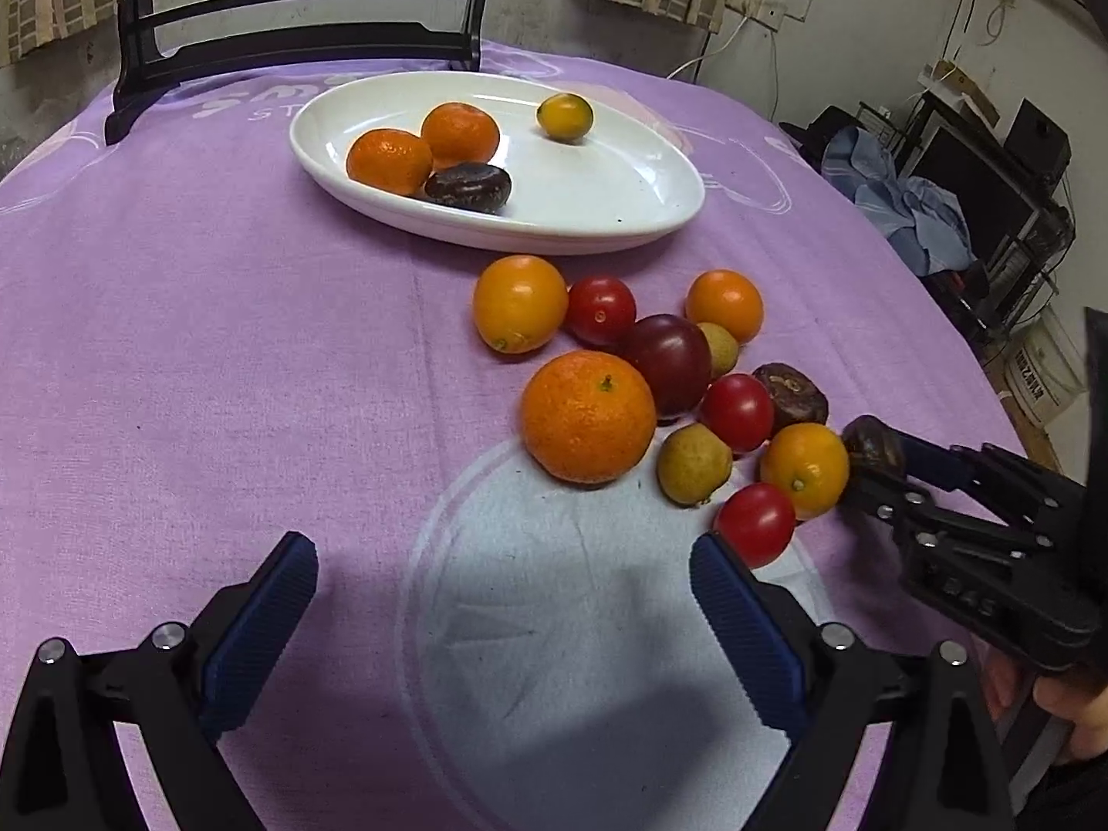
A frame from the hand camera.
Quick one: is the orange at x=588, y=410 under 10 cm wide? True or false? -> True.
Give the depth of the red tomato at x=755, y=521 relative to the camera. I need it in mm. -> 135 mm.
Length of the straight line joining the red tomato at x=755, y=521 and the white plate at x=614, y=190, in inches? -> 9.0 in.
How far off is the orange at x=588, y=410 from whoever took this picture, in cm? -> 13.8 cm.
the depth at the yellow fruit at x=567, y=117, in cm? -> 29.5 cm.
